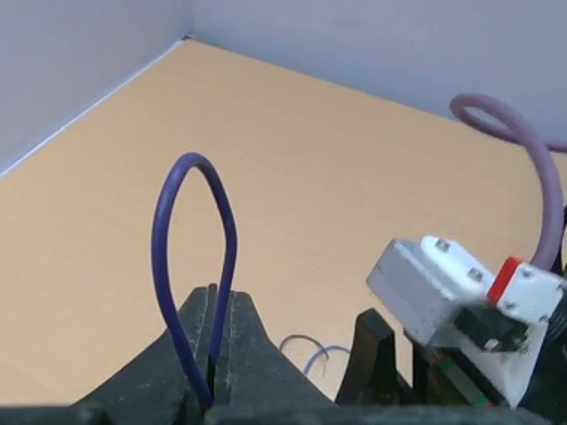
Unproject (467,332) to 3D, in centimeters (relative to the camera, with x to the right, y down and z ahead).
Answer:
(6.9, 4.6, 22.3)

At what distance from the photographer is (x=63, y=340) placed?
0.53 metres

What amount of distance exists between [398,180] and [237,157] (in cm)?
20.3

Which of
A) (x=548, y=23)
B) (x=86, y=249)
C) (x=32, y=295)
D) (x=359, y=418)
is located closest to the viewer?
(x=359, y=418)

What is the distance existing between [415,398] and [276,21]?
0.72 metres

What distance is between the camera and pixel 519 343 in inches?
9.16

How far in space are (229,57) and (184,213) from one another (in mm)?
361

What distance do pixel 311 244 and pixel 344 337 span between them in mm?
122

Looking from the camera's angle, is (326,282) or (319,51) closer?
(326,282)

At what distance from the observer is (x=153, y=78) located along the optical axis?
0.87m

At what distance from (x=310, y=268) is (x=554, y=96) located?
0.42 metres

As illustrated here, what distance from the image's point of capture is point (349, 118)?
82.6 centimetres

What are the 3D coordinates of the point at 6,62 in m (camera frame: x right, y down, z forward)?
(-0.313, -0.170, 0.646)

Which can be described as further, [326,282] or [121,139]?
[121,139]

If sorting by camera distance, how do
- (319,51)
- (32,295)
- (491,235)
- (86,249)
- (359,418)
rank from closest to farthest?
(359,418)
(32,295)
(86,249)
(491,235)
(319,51)

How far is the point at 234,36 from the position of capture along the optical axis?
0.95m

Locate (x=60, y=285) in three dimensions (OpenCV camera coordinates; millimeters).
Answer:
(-226, 73, 577)

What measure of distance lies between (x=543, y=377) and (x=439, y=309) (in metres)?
0.09

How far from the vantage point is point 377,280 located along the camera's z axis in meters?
0.25

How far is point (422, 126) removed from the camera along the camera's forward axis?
823 mm

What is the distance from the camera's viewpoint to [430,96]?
33.92 inches

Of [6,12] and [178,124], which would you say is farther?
[178,124]

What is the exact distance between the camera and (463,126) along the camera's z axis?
83.3 centimetres
